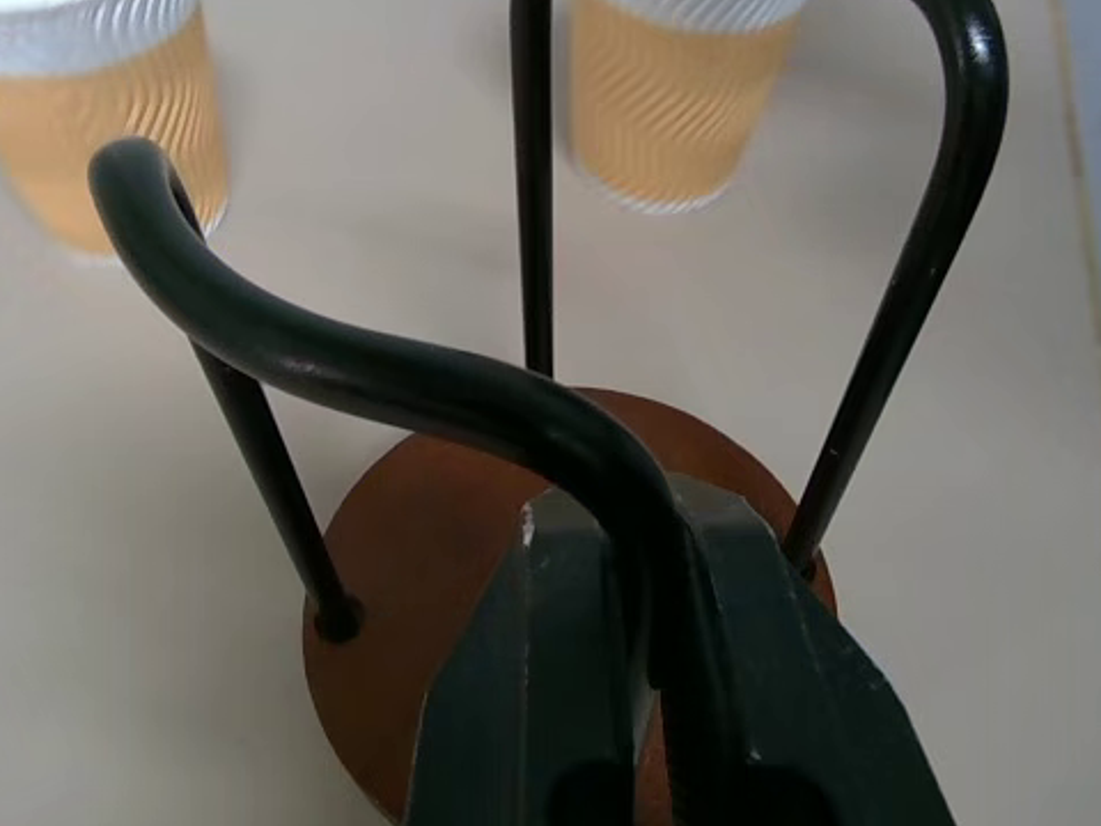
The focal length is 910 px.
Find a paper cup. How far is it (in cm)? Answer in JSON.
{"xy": [686, 3], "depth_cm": 23.0}
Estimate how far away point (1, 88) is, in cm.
21.2
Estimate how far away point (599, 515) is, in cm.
7.3
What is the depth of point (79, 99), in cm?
21.9
